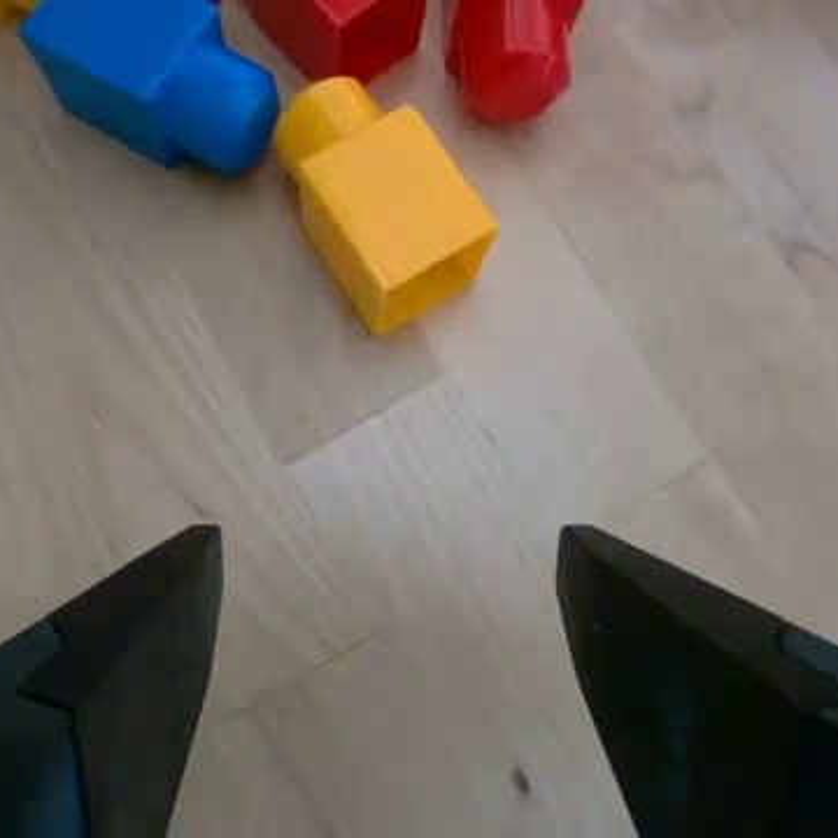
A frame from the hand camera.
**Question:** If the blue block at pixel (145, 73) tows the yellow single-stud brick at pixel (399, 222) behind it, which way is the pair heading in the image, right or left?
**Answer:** Left.

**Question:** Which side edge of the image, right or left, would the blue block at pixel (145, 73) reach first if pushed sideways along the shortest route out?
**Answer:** Left.

